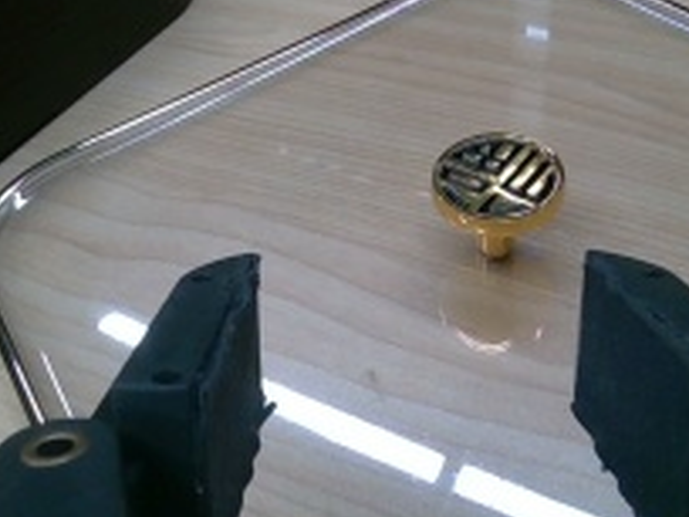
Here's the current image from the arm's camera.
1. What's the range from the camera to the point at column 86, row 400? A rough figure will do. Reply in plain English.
The point at column 86, row 400 is at a depth of 19 centimetres.
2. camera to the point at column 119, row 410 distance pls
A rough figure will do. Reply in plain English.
The range from the camera to the point at column 119, row 410 is 7 centimetres.
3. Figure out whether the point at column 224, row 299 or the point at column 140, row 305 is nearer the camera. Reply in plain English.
Comparing the point at column 140, row 305 and the point at column 224, row 299, the smaller distance from the camera belongs to the point at column 224, row 299.
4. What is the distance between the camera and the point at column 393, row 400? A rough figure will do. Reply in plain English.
The distance from the camera to the point at column 393, row 400 is 18 centimetres.
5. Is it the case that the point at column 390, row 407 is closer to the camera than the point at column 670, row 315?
No
